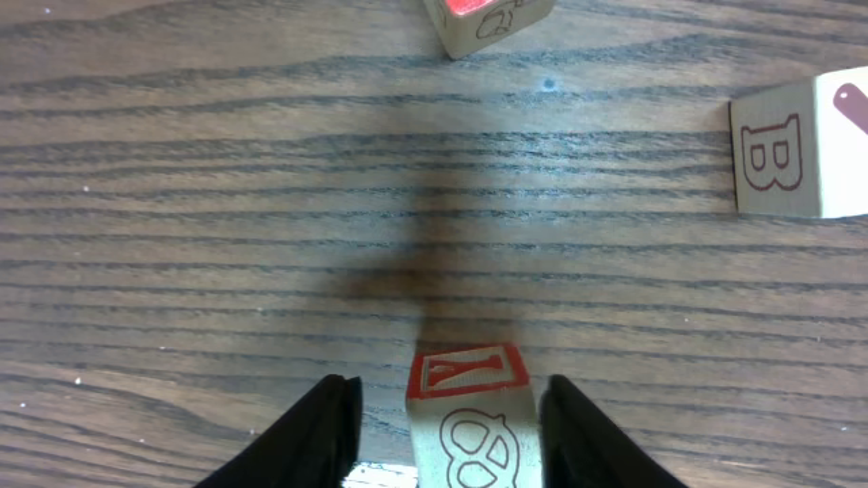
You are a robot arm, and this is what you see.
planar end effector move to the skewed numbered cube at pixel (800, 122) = 81 millimetres to the right; 54 millimetres up
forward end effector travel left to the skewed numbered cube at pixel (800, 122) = 27 millimetres
